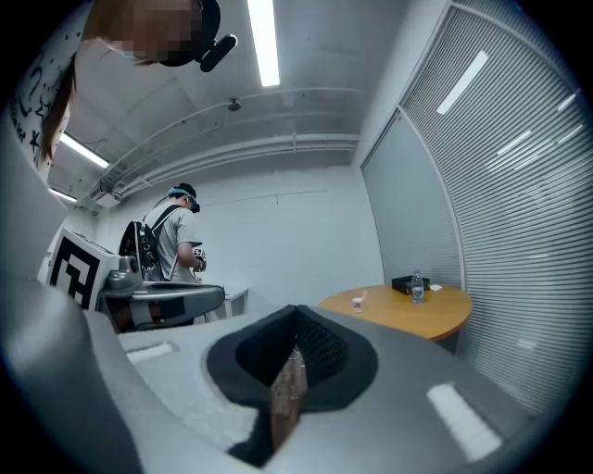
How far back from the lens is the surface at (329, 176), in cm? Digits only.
231.0
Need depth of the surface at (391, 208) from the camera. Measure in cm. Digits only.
145.9
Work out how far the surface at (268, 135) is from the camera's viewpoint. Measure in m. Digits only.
2.074
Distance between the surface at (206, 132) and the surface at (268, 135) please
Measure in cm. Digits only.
112.0
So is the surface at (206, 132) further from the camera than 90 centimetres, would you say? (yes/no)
yes
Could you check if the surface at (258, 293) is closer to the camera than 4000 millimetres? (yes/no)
yes
